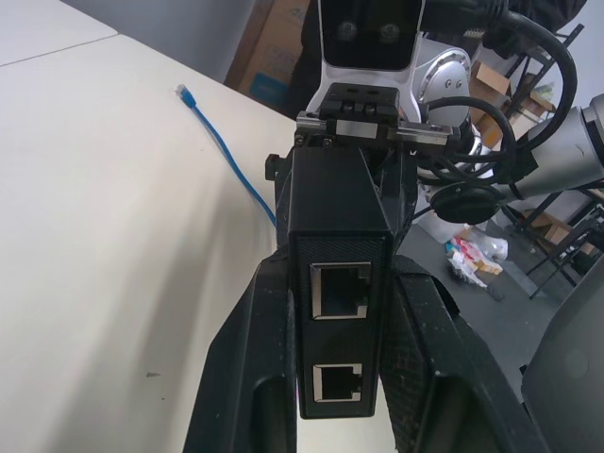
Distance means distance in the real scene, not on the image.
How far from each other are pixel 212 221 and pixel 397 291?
28.3 centimetres

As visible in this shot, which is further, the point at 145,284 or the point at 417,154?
the point at 145,284

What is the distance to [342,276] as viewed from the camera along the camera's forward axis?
0.077 metres

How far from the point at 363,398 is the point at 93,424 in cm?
15.4

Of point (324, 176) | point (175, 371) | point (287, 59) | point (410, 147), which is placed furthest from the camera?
point (287, 59)

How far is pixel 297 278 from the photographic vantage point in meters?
0.078

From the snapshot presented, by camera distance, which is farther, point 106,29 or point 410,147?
point 106,29

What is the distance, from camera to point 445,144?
16.5 centimetres

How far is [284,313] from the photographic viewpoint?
68 mm

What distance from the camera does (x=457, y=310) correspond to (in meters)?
0.070

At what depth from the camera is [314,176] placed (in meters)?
0.101

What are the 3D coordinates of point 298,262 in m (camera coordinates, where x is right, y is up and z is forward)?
(-0.001, -0.007, 0.076)

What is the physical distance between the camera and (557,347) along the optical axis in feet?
1.070

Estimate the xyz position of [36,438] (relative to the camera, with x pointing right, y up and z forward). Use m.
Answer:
(-0.118, -0.094, 0.163)

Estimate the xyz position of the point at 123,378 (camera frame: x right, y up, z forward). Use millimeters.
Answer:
(-97, -82, 199)

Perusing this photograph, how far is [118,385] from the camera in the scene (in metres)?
0.195

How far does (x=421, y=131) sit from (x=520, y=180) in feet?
0.749

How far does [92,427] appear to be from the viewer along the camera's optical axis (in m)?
0.176

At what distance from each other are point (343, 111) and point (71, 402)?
0.190 meters

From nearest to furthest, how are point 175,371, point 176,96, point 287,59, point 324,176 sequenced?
point 324,176 < point 175,371 < point 176,96 < point 287,59

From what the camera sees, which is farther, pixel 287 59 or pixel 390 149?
pixel 287 59

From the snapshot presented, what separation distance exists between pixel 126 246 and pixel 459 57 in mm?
270
